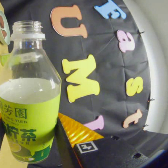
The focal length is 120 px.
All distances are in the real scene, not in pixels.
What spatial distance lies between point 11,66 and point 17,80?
15mm

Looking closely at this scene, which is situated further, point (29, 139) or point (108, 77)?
point (108, 77)

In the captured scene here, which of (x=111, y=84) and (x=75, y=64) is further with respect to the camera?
(x=111, y=84)

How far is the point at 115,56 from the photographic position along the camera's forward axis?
3.287 feet

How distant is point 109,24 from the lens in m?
0.96

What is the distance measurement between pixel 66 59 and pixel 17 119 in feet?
2.44

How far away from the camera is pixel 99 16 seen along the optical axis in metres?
0.91

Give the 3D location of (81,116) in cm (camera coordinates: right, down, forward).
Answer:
(-0.4, 28.2, 89.4)

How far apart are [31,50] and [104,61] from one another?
90.0 cm

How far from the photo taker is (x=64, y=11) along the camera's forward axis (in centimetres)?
73.5

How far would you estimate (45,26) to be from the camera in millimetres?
684

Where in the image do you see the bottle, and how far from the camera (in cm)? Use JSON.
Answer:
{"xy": [28, 91], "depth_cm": 8.6}

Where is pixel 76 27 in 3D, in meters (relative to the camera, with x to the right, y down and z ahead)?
(-0.020, -0.472, 0.803)

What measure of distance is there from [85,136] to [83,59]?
793 mm

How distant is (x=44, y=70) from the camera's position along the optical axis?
96mm

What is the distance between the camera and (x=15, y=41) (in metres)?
0.08

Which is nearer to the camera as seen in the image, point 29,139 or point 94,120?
point 29,139

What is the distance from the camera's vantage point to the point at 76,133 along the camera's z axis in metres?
0.11
